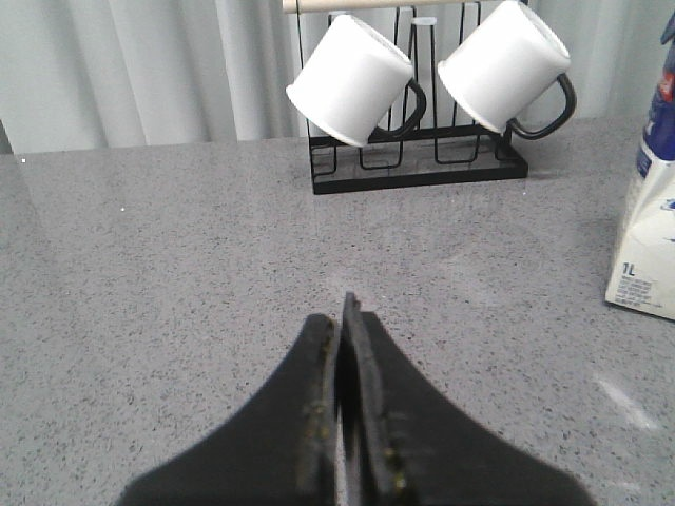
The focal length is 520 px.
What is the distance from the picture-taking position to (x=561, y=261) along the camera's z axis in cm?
42.1

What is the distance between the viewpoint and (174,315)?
38.7cm

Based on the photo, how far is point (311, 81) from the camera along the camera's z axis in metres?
0.470

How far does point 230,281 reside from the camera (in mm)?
420

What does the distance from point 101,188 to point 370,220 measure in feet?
1.012

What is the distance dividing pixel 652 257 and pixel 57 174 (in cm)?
60.6

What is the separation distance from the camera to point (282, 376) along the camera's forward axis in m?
0.084

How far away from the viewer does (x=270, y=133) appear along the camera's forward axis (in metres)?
0.693

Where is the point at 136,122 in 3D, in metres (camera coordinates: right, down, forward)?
(-0.259, -0.140, 0.673)

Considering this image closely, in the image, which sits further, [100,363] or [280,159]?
[280,159]

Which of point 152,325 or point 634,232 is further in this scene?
point 152,325

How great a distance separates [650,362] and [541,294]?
0.270ft

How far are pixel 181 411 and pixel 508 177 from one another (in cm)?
40.1

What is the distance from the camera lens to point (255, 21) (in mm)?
617

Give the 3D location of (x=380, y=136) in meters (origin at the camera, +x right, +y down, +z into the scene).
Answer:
(0.042, -0.096, 0.524)

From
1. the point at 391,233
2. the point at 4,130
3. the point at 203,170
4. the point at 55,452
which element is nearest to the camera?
the point at 55,452

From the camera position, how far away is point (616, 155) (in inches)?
23.28

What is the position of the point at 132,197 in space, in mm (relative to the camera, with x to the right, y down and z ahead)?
(-219, -37, 557)

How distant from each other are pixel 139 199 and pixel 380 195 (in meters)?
0.253

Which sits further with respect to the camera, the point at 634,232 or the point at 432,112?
the point at 432,112

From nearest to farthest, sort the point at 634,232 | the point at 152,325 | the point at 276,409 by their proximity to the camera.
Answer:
the point at 276,409, the point at 634,232, the point at 152,325

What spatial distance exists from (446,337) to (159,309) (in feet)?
0.697

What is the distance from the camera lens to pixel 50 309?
1.313 ft
